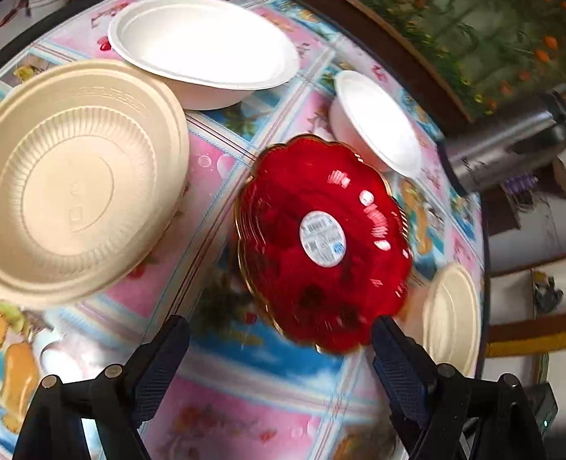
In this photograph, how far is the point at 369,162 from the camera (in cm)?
22.6

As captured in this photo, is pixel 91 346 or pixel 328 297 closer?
pixel 91 346

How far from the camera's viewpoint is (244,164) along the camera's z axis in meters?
0.189

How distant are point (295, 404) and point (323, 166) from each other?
18.3 centimetres

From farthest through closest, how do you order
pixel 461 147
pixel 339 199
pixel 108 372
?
pixel 461 147, pixel 339 199, pixel 108 372

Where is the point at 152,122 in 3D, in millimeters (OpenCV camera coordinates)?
(-78, -67, 132)

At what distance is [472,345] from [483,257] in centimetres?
28.3

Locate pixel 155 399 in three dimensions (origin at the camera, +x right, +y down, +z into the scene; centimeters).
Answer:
(-4.4, 5.7, 6.5)

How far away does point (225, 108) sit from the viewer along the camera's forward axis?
19.7cm

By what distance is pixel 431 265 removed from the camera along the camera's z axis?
286mm

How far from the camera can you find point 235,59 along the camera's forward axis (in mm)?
193

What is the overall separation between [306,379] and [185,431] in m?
0.093

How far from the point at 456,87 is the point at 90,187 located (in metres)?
1.399

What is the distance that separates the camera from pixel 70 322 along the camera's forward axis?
10.2 cm

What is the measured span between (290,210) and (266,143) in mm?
61

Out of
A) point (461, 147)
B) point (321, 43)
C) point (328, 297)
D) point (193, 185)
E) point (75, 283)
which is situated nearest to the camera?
point (75, 283)

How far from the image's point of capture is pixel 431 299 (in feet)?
0.634

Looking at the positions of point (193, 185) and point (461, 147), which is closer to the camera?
point (193, 185)

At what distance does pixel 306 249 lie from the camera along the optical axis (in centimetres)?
19.4

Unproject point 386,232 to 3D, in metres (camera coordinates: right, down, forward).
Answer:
(0.091, 0.002, 0.214)

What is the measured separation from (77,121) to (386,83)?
47.0cm

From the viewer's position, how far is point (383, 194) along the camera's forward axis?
8.49 inches

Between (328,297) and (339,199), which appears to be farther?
(339,199)
